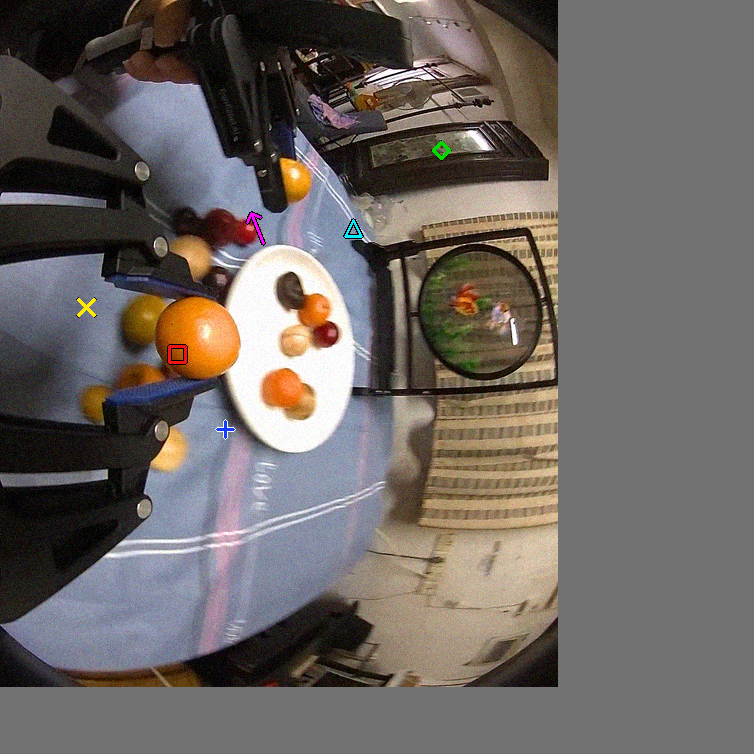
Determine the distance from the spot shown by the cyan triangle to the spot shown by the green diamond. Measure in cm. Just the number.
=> 133.2
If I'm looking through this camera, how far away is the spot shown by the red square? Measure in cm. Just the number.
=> 9.5
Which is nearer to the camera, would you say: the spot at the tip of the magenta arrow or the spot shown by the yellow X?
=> spot shown by the yellow X
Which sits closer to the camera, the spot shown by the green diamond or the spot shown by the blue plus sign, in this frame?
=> spot shown by the blue plus sign
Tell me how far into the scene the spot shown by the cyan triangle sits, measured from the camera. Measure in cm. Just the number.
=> 57.4
